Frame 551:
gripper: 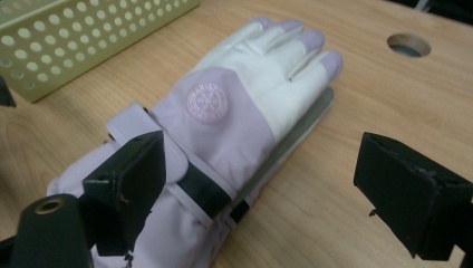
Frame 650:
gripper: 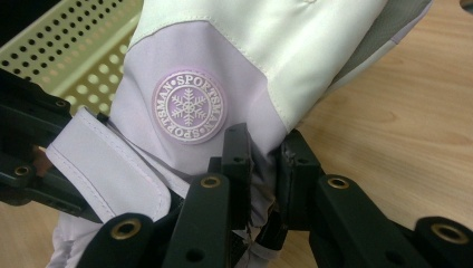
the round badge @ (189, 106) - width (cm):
2.9
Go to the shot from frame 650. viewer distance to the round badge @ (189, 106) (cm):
9.4
